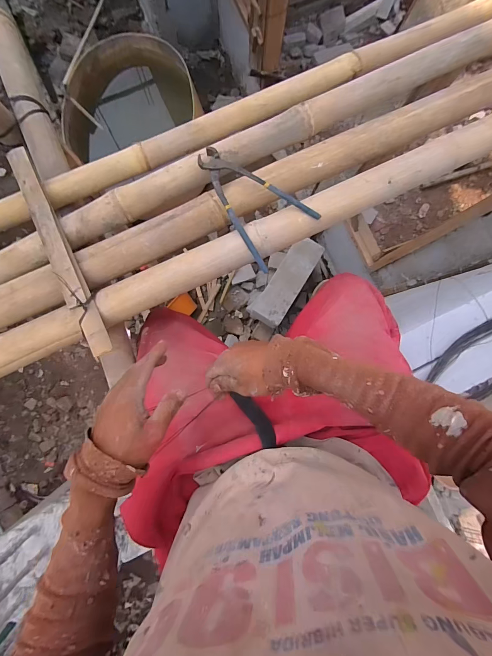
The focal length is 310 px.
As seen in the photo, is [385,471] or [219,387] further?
[385,471]

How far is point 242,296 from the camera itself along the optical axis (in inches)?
105.36

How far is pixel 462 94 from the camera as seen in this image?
55.9 cm

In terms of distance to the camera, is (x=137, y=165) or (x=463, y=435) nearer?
(x=463, y=435)

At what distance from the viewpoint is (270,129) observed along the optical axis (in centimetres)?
52.9

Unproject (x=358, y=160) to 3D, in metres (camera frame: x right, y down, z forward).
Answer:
(0.207, -0.306, 0.566)

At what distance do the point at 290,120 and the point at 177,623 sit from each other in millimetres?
653

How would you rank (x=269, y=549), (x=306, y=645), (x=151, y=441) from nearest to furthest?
(x=306, y=645), (x=269, y=549), (x=151, y=441)

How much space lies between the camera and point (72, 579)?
11.15 inches

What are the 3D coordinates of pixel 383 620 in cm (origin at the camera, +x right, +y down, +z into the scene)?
(7.7, 16.4, 17.3)

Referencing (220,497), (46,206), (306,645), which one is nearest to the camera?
(306,645)

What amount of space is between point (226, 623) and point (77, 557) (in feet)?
0.53

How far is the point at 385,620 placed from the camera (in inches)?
6.81

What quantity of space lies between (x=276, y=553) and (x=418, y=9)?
1.36m

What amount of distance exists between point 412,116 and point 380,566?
0.67 metres

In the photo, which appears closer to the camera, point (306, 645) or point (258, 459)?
point (306, 645)

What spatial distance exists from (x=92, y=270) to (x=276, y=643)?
526mm

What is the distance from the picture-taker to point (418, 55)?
51.9 cm

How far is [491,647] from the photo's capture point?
155 mm

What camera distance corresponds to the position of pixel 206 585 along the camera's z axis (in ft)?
0.80

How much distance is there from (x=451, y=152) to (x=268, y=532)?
62.9 centimetres

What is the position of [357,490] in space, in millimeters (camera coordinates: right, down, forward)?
(108, 158, 300)

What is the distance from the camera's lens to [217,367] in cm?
39.2
